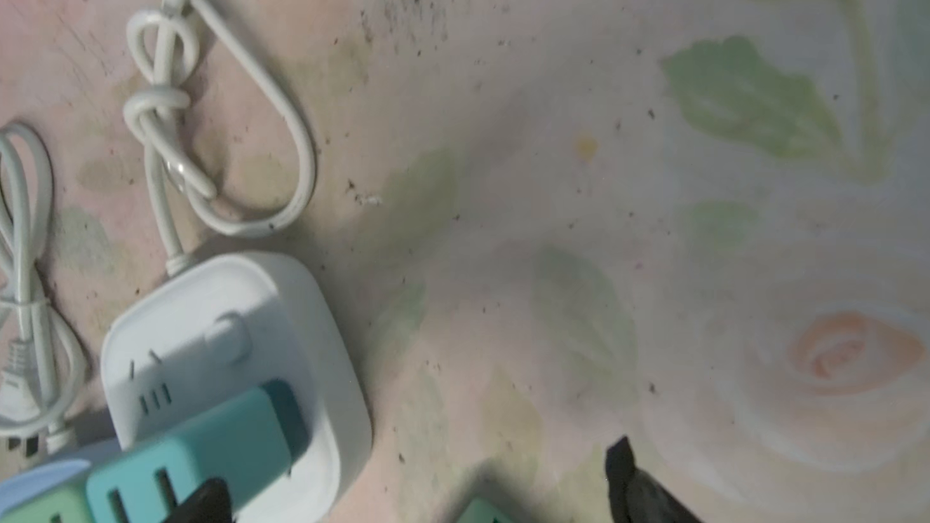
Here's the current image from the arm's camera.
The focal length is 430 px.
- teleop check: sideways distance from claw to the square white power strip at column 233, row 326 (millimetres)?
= left by 68
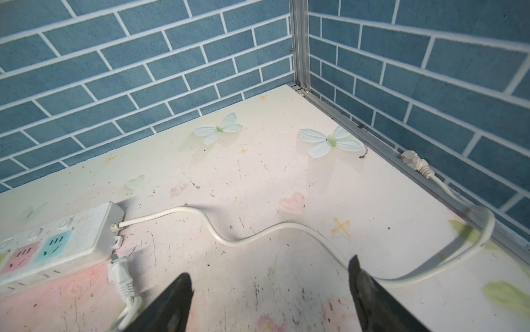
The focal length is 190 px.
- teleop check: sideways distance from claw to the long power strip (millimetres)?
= left by 268
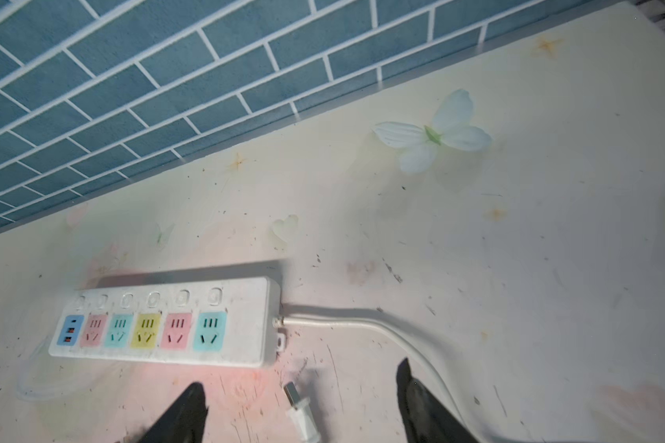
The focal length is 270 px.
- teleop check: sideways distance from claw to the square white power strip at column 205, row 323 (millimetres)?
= left by 95
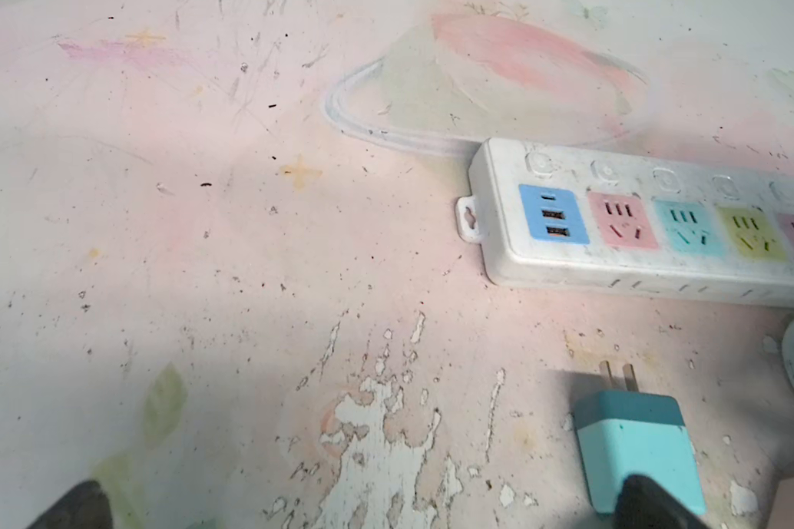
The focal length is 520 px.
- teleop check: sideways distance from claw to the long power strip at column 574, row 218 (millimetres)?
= right by 116
